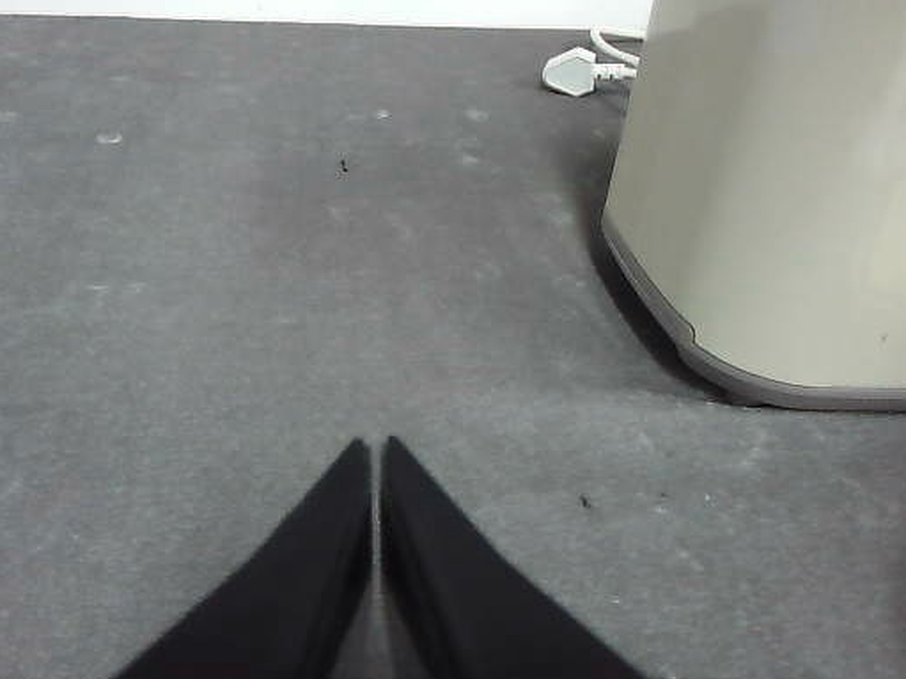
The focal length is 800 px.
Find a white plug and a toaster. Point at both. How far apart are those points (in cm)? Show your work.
White plug: at (573, 71), depth ≈ 59.2 cm
Toaster: at (766, 211), depth ≈ 27.0 cm
Gap in the image plane ≈ 12.6 cm
Depth gap = 59.2 - 27.0 = 32.2 cm
Distance = sqrt(gap in the image plane^2 + depth gap^2) = sqrt(12.6^2 + 32.2^2) = 34.6 cm
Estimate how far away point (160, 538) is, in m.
0.253
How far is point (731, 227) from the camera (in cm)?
28.3
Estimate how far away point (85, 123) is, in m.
0.517
